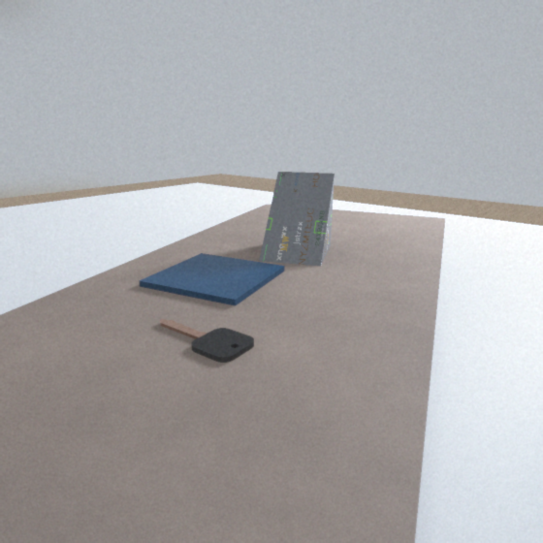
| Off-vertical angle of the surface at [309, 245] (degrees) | 44 |
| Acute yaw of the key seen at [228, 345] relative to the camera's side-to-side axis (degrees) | 36 |
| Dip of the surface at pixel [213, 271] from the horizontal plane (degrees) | 0 |
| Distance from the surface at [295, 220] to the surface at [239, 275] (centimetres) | 8.4 |
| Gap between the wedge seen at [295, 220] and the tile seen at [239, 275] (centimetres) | 1.4 |
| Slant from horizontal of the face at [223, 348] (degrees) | 0 |
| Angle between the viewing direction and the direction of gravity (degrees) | 71 |
